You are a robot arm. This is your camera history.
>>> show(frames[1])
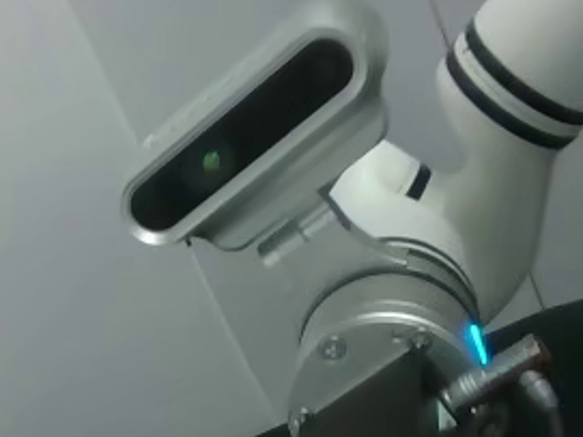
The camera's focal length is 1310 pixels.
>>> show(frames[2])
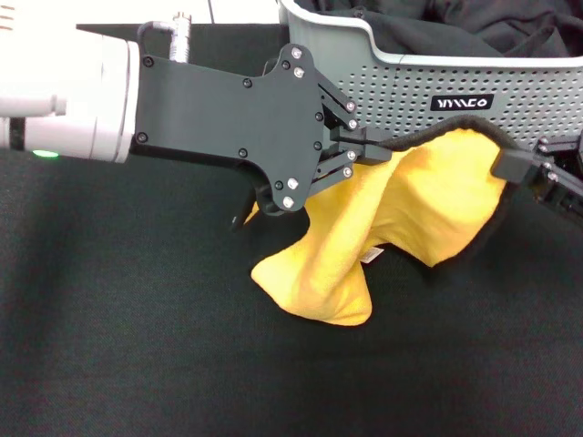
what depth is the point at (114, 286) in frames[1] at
0.795m
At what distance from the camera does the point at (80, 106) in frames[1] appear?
0.757m
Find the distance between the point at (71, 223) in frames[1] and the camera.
0.776m
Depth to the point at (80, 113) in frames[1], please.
0.758m
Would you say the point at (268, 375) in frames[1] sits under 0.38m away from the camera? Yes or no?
no
